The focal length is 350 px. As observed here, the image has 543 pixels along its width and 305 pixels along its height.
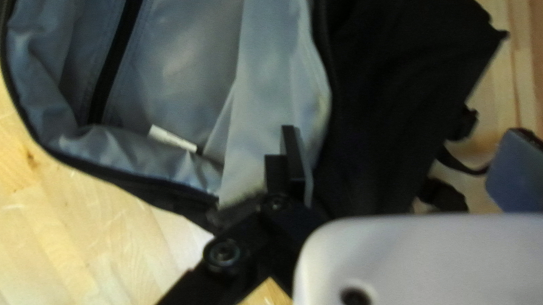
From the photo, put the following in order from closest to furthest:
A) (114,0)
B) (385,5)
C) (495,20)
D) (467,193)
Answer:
(114,0)
(385,5)
(495,20)
(467,193)

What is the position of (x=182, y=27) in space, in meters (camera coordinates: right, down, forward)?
(-0.079, -0.112, 0.305)

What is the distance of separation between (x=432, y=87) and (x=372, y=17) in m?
0.095

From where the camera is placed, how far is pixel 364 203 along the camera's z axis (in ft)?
1.203

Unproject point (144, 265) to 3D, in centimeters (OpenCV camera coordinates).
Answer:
(-13.4, 12.0, 37.0)

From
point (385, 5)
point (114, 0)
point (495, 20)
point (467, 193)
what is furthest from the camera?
point (467, 193)

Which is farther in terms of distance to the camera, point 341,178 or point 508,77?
point 508,77

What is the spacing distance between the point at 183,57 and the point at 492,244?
28.5 centimetres

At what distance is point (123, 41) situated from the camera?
295 mm

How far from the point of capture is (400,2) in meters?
0.337

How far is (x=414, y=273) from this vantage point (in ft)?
0.244

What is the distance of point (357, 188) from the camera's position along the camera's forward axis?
0.361m

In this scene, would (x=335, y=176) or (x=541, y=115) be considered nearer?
(x=335, y=176)

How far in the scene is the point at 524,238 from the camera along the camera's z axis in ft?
0.274

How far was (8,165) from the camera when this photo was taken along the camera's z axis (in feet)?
1.001

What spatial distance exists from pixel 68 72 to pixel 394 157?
0.318m

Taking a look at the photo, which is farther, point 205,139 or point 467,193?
point 467,193

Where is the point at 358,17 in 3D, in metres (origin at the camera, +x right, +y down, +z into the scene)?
(0.083, -0.129, 0.333)

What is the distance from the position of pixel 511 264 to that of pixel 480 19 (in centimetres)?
35.5

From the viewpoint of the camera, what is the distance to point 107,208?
340 mm

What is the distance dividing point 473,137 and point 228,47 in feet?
1.015

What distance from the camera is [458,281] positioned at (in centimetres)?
7.0
